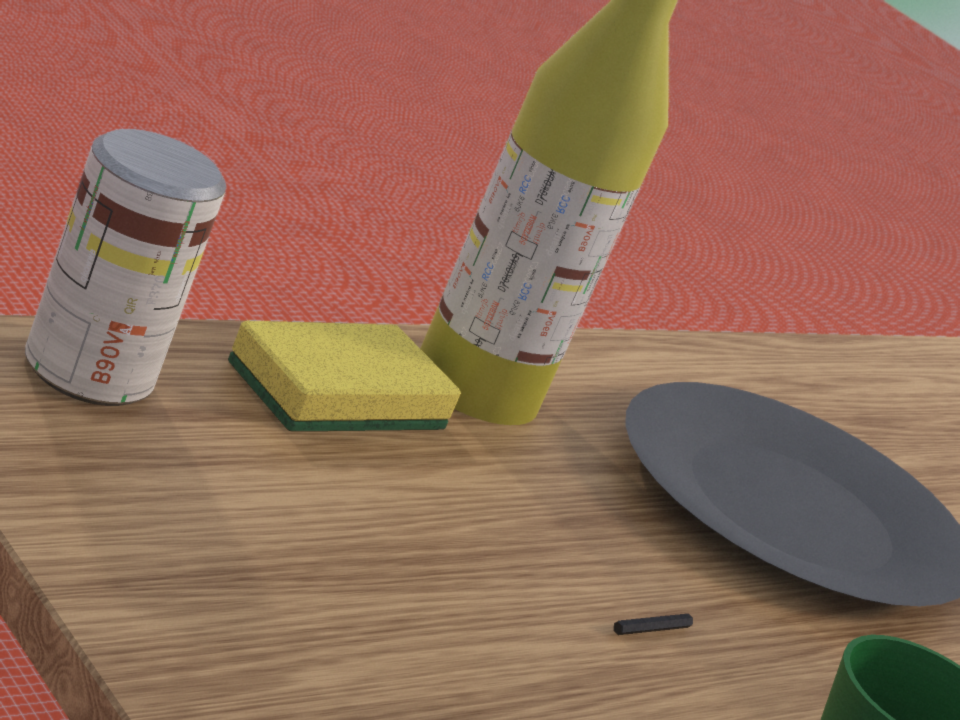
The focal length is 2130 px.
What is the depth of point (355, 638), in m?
0.941
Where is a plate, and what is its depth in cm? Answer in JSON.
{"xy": [798, 492], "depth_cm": 124.3}
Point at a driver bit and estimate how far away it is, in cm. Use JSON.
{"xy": [653, 624], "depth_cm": 104.1}
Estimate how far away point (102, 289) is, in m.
1.001
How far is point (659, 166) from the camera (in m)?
4.316
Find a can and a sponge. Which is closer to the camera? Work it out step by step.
Can: at (124, 266), depth ≈ 99.5 cm
Sponge: at (342, 376), depth ≈ 110.1 cm
Compare the depths: 99.5 < 110.1
Closer to the camera: can
